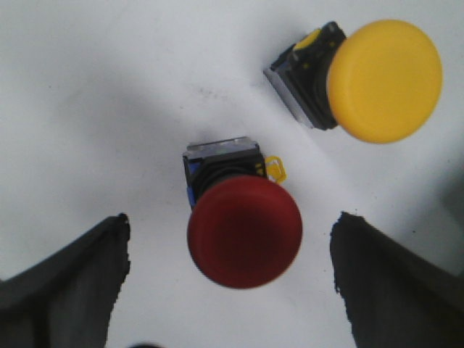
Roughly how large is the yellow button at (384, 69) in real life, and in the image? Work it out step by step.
Physical size ≈ 3.8 cm
Endpoints: (384, 20), (384, 142)
Size in pixels = 142 − 20 = 122 px
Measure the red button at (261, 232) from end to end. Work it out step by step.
Physical size ≈ 3.8 cm
Endpoints: (188, 232), (301, 232)
Size in pixels = 301 − 188 = 113 px
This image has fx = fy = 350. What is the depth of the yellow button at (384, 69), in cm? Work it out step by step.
Distance = focal length × physical size ÷ size in pixels = 350 × 3.8 ÷ 122 = 10.9 cm
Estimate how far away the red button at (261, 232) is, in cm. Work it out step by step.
Distance = focal length × physical size ÷ size in pixels = 350 × 3.8 ÷ 113 = 11.8 cm
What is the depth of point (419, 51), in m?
0.111
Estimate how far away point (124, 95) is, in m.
0.171
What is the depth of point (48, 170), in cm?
17.2
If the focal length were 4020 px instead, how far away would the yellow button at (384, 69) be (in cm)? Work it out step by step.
Distance = focal length × physical size ÷ size in pixels = 4020 × 3.8 ÷ 122 = 125.2 cm
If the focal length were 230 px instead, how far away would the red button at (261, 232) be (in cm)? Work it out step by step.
Distance = focal length × physical size ÷ size in pixels = 230 × 3.8 ÷ 113 = 7.7 cm
